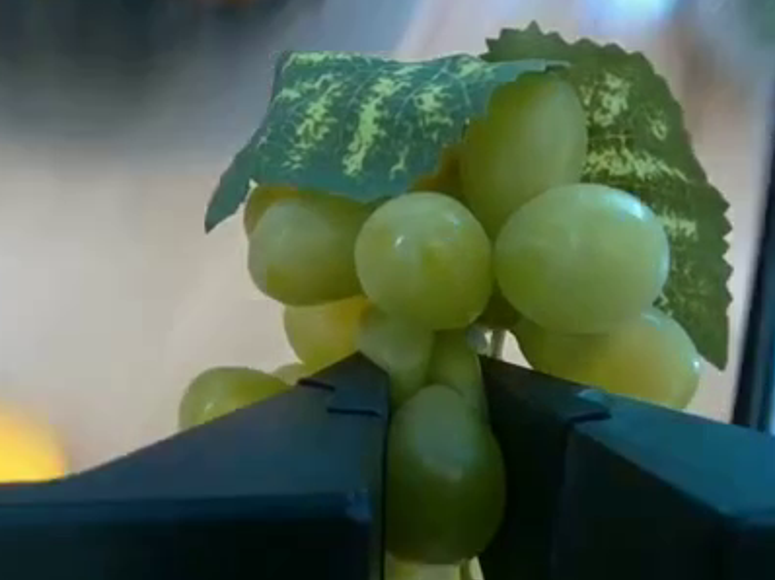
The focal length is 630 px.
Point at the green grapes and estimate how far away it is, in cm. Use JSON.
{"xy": [468, 265], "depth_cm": 9.1}
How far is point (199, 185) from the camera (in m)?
0.307
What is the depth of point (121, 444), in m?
0.262
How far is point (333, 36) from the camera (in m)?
0.362
